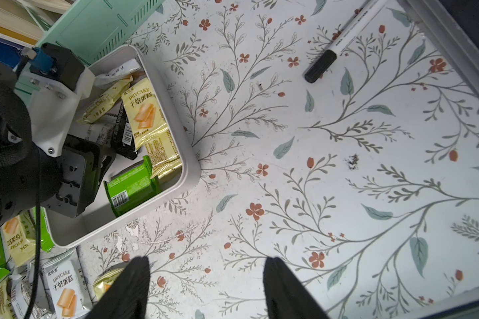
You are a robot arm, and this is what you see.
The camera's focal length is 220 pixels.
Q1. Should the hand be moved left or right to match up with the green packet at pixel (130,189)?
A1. left

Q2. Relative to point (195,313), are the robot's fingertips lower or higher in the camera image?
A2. higher

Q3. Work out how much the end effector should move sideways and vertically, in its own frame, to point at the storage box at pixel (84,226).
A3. left by 17.7 centimeters, down by 15.2 centimeters

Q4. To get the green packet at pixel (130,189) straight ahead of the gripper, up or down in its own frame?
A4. down

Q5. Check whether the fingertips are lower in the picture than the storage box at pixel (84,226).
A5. yes

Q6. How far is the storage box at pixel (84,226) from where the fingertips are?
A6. 28.7 centimeters

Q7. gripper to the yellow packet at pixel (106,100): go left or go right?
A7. left

